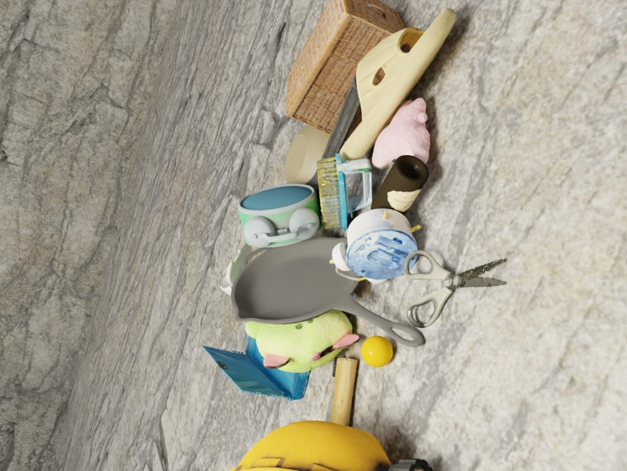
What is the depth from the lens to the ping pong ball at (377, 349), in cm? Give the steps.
Edges: (360, 351), (393, 351)
Real size across the view ≈ 4.2 cm
Apparent size = 393 - 360 = 33 px
Focal length ≈ 690 px
Distance from the camera = focal length * real size / apparent size = 690 * 4.2 / 33 = 87.8 cm
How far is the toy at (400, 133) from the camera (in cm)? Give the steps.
Edges: (422, 98), (422, 161)
Real size across the view ≈ 8.2 cm
Apparent size = 161 - 98 = 63 px
Distance from the camera = focal length * real size / apparent size = 690 * 8.2 / 63 = 89.8 cm
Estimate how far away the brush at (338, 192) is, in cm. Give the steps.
Edges: (339, 154), (339, 229)
Real size across the view ≈ 10.8 cm
Apparent size = 229 - 154 = 75 px
Distance from the camera = focal length * real size / apparent size = 690 * 10.8 / 75 = 99.4 cm
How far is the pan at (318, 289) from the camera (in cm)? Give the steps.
Edges: (232, 302), (421, 331)
Real size across the view ≈ 26.1 cm
Apparent size = sqrt((421 - 232)^2 + (331 - 302)^2) = 191 px
Distance from the camera = focal length * real size / apparent size = 690 * 26.1 / 191 = 94.3 cm
